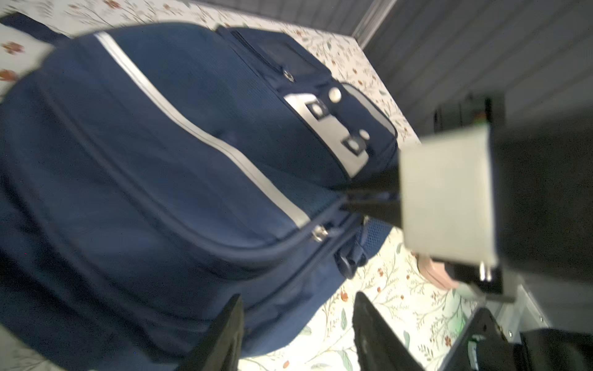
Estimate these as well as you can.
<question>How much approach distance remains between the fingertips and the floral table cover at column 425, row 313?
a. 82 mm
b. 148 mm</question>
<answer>b</answer>
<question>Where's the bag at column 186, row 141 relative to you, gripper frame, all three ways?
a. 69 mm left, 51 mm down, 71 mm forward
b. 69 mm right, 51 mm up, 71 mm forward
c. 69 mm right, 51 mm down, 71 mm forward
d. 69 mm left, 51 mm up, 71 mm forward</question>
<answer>d</answer>
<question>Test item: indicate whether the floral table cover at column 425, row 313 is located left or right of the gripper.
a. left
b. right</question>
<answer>b</answer>
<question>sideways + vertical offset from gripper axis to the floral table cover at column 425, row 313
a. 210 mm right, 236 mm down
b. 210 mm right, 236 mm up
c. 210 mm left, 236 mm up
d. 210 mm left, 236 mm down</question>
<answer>a</answer>
